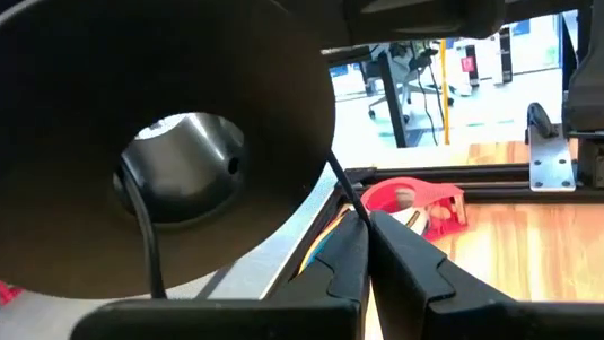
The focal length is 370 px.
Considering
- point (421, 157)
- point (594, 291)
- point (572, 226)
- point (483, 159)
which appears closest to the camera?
point (594, 291)

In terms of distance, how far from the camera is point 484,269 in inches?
14.57

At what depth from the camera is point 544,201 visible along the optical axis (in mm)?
418

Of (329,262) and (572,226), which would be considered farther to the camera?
(572,226)

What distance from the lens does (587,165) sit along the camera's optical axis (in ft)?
1.326

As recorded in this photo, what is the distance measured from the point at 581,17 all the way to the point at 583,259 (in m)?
0.259

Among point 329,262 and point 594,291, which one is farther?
point 594,291

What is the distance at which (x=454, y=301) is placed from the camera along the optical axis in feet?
0.182

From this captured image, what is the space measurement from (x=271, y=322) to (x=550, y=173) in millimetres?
495

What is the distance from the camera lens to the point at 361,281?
0.065m

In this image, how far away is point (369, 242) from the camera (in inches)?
3.44

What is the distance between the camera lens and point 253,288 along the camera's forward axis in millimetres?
444

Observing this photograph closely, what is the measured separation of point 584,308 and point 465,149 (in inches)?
22.09

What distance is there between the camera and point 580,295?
0.311 metres

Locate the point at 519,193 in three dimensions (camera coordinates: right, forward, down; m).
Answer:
(0.269, 0.431, 0.029)

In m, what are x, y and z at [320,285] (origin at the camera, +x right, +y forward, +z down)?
(0.003, 0.063, 0.020)

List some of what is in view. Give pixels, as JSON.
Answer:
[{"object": "black round spool", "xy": [132, 133]}]
